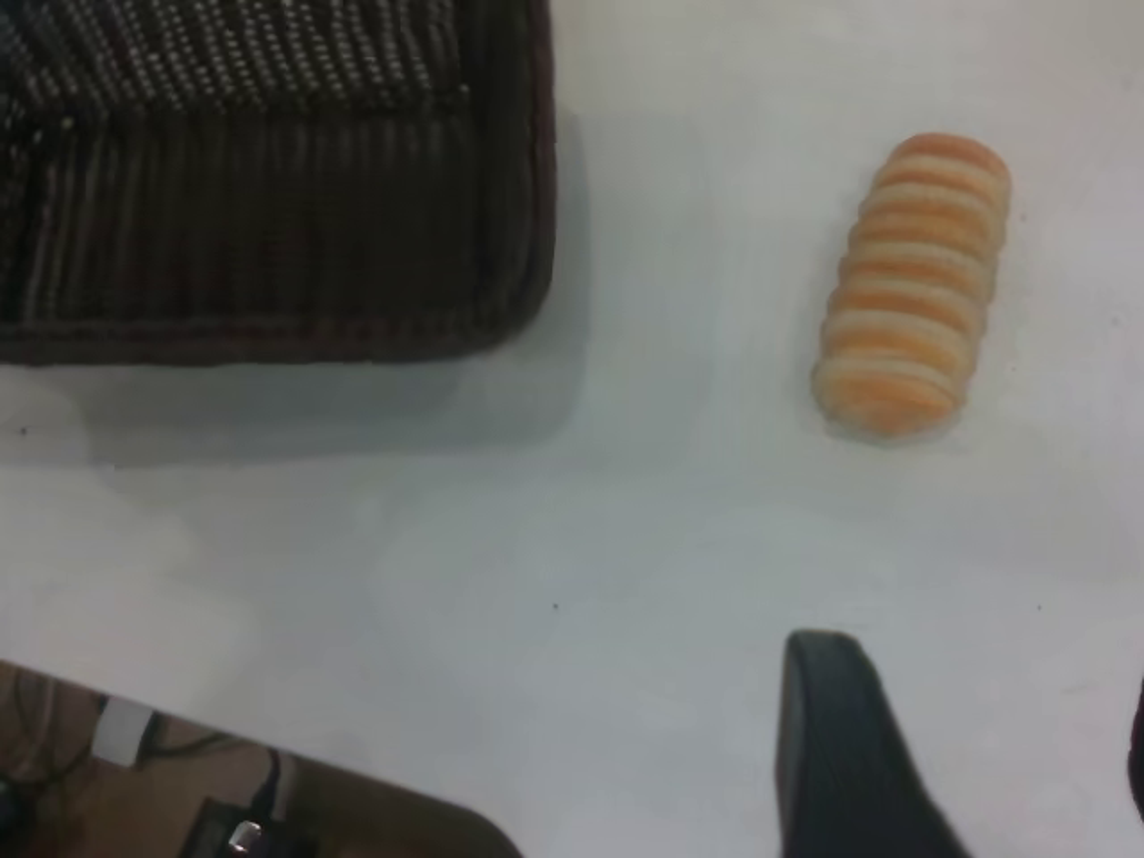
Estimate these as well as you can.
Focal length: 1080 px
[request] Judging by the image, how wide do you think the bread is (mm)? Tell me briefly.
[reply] From the image, the width of the bread is estimated at 64 mm.
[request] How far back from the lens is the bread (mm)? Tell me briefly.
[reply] The range from the camera to the bread is 455 mm.
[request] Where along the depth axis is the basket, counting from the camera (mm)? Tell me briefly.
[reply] Along the camera's viewing axis, the basket is 537 mm out.
